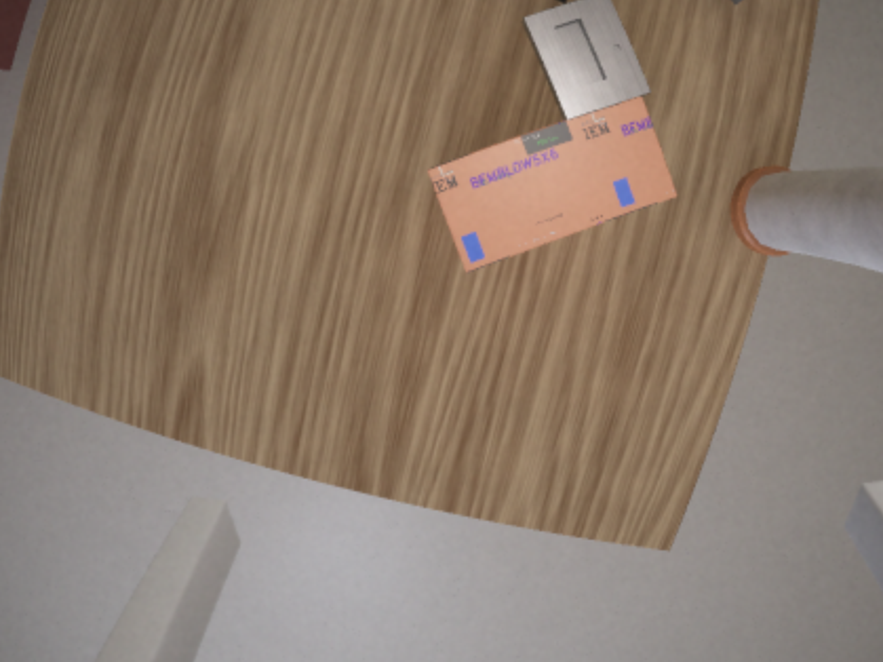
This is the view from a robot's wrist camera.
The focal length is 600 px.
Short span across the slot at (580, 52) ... 27 mm
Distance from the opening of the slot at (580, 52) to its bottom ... 12 mm
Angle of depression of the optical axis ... 79 deg
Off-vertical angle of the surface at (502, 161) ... 90 deg
